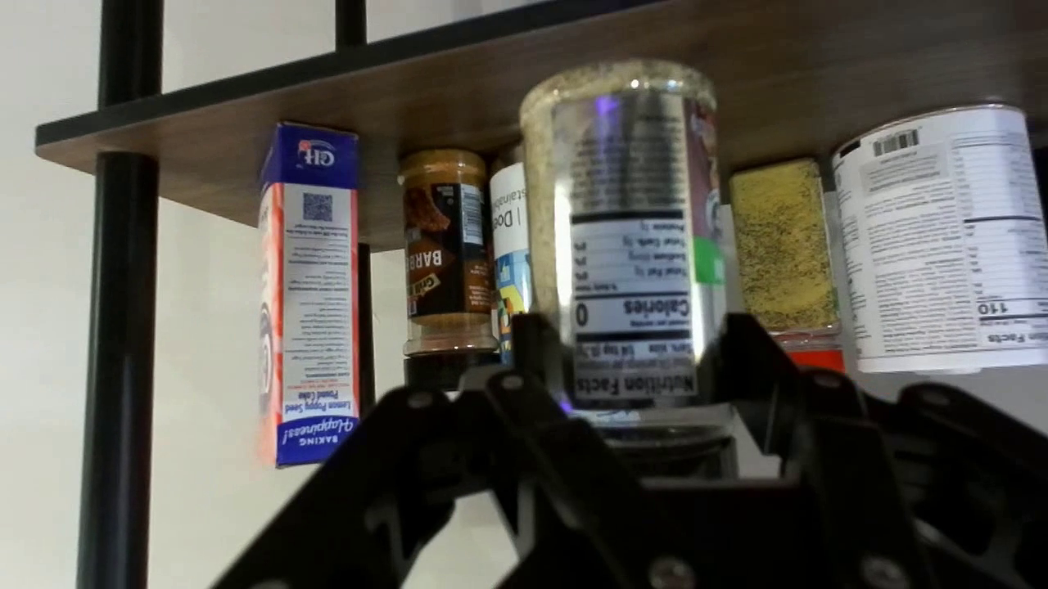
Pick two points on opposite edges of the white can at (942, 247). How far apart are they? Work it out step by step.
Real size ≈ 13.2 cm
Edges: (935, 111), (949, 372)
Size in pixels = √((949 - 935)² + (372 - 111)²) = 261 px
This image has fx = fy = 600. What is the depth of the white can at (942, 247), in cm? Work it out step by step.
Depth = focal length × real size / size in pixels = 600 × 13.2 / 261 = 30.3 cm
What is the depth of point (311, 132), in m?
0.303
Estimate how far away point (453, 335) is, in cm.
33.2
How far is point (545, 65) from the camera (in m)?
0.263
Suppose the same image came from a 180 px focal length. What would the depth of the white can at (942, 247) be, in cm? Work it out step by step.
Depth = focal length × real size / size in pixels = 180 × 13.2 / 261 = 9.1 cm
